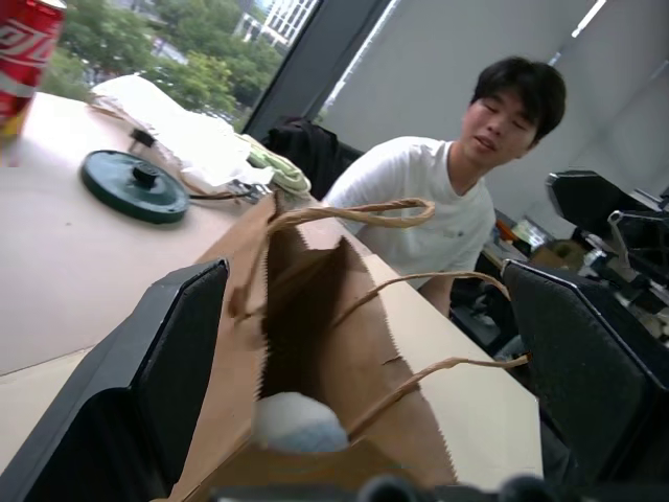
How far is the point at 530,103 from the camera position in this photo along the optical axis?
81.9 centimetres

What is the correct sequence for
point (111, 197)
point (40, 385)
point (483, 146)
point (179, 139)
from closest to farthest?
1. point (40, 385)
2. point (111, 197)
3. point (179, 139)
4. point (483, 146)

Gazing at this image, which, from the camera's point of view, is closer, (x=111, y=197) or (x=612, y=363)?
(x=612, y=363)

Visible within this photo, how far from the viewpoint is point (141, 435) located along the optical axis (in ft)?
0.208

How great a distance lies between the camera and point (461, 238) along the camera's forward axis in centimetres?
101.4

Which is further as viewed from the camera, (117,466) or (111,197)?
(111,197)

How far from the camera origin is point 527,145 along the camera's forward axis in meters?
0.869

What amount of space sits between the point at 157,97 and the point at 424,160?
0.588 m

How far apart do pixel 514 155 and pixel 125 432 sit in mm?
957

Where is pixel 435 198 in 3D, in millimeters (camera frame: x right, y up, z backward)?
(242, 133, -974)

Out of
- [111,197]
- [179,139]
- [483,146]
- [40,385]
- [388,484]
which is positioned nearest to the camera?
[388,484]

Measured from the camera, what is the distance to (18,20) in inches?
13.56

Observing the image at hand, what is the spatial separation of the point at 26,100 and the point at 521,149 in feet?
2.781

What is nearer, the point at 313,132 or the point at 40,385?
the point at 40,385

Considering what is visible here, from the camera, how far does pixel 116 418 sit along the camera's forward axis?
0.200ft

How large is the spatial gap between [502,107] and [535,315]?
2.848 ft

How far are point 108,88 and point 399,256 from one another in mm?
686

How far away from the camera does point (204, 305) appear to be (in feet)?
0.286

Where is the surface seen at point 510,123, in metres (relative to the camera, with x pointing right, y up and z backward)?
(0.367, 0.270, -0.842)

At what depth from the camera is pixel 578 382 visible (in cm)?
7.5

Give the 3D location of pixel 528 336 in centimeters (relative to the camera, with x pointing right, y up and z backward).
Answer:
(4.5, -1.9, -9.4)

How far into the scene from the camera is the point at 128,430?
62 millimetres
